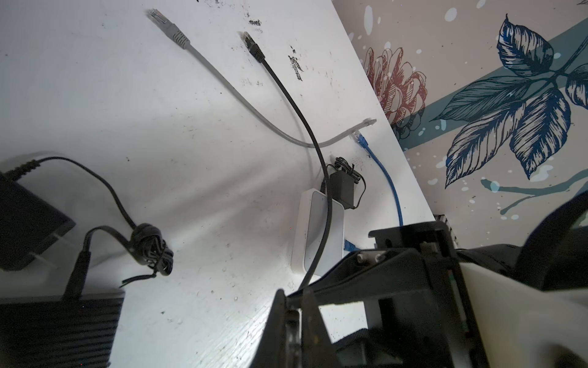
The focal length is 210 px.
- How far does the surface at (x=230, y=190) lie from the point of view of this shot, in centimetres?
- About 23 centimetres from the camera.
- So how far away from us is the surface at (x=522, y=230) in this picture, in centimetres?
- Close to 53 centimetres.
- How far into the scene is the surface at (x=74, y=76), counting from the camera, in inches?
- Around 7 inches.
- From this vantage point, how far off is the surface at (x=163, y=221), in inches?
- I'd say 7 inches.
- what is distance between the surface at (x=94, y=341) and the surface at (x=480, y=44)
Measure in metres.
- Best guess: 0.73 metres.
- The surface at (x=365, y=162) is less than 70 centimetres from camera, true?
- yes
